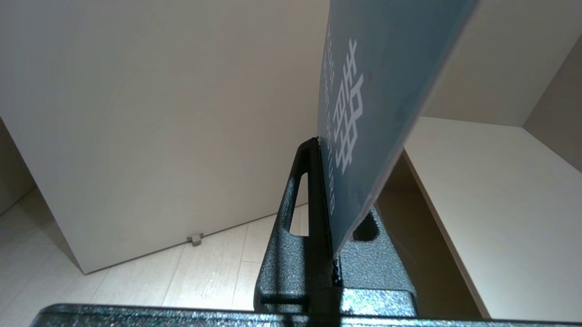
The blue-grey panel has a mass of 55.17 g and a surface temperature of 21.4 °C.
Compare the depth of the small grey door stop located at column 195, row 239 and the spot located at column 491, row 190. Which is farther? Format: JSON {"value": "small grey door stop"}
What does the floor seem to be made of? The floor seems to be made of pale wood or wood-look planks.
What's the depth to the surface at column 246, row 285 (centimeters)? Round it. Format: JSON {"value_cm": 86}
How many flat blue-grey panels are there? There is one flat blue-grey panel.
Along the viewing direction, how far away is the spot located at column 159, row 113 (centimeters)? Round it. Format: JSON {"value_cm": 69}
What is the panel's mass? The panel's mass is 55.17 g.
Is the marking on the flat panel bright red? No, the marking on the flat panel is white.
